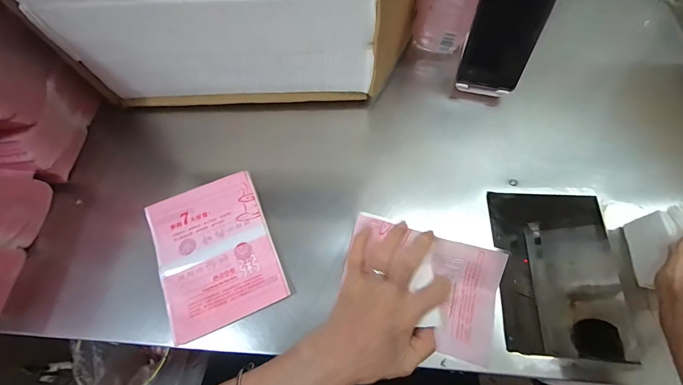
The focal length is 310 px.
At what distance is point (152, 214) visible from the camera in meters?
0.361

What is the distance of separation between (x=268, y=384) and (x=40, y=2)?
1.391 ft

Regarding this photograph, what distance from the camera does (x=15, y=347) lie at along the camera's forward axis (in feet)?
2.168

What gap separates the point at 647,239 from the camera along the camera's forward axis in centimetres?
31.6

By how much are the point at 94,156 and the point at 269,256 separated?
11.44 inches

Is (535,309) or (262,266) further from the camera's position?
(535,309)

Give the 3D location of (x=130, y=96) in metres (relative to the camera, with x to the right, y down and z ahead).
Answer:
(-0.285, -0.129, 0.420)

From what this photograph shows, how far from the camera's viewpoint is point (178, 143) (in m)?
0.484

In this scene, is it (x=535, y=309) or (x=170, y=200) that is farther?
(x=535, y=309)

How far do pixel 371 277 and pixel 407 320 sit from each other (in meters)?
0.050

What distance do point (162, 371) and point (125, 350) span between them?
0.103 m

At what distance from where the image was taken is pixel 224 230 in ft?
1.183

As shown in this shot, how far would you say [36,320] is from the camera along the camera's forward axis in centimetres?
36.5

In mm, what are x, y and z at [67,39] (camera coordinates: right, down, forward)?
(-300, -167, 341)

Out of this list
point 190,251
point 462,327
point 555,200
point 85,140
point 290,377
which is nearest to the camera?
point 290,377

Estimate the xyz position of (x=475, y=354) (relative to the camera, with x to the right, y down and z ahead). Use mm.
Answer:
(132, 160, 308)

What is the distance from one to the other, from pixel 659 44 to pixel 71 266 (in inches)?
33.02

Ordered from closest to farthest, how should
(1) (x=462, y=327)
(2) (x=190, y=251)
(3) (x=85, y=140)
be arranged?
(1) (x=462, y=327) → (2) (x=190, y=251) → (3) (x=85, y=140)

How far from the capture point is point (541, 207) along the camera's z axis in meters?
0.480

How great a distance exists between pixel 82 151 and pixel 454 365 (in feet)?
1.694

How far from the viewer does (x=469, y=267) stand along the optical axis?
0.334 m

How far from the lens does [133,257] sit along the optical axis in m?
0.481

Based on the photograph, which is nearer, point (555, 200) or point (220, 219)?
point (220, 219)
